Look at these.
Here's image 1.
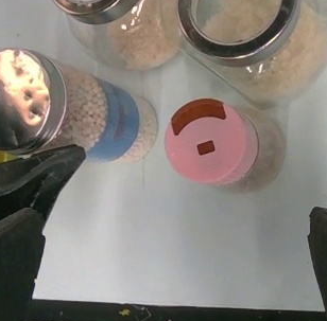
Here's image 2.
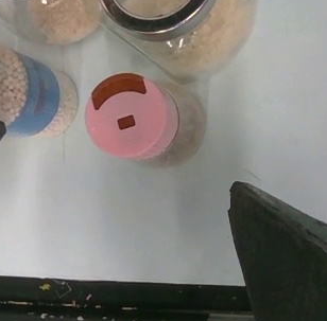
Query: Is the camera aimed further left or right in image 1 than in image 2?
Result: left
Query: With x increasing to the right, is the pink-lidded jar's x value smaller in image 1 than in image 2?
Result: no
